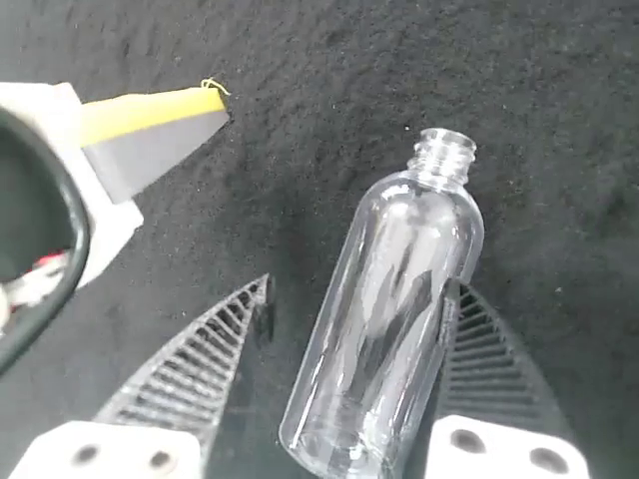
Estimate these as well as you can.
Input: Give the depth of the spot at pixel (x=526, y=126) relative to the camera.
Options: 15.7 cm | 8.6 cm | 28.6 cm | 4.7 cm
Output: 15.7 cm
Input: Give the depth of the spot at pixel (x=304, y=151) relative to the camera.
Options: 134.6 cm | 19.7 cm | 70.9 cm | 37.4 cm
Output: 19.7 cm
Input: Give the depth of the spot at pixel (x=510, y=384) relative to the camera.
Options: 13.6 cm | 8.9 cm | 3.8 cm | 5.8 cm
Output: 8.9 cm
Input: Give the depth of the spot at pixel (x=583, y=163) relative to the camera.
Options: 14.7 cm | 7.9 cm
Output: 14.7 cm
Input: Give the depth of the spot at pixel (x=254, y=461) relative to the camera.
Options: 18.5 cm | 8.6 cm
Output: 18.5 cm
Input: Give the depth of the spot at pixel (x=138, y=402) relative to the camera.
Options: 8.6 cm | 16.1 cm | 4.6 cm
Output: 8.6 cm
